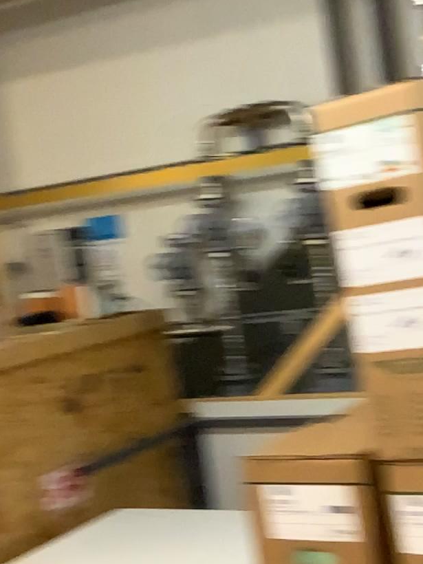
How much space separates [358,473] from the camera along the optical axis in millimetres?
1932

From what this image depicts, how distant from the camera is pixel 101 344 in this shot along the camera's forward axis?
377 centimetres

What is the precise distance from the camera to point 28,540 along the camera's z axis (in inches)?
135

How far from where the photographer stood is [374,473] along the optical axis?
1919mm

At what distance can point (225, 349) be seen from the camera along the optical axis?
405cm

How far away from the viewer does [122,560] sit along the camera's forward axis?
3143 millimetres

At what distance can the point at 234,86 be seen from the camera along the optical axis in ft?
15.6

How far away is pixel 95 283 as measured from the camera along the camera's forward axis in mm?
4522

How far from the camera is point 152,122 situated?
4884 mm
